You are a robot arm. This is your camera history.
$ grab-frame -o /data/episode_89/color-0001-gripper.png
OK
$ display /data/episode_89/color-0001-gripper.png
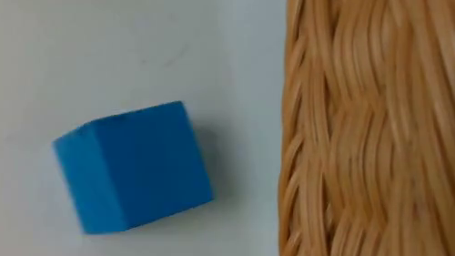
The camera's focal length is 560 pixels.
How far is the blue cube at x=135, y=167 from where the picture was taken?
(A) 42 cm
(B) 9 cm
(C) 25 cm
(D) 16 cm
C
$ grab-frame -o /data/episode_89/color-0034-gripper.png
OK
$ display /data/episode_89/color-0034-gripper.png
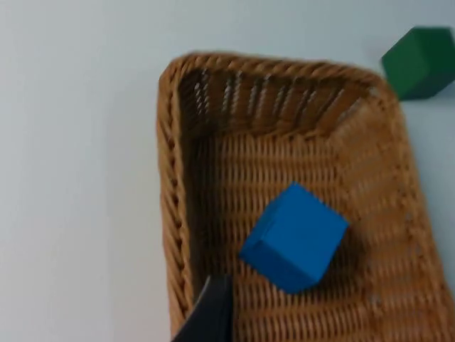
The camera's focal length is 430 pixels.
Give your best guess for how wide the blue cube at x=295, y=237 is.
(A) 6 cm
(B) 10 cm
A
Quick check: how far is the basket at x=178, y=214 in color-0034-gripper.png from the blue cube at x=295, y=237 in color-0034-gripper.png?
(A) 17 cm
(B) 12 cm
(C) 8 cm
C
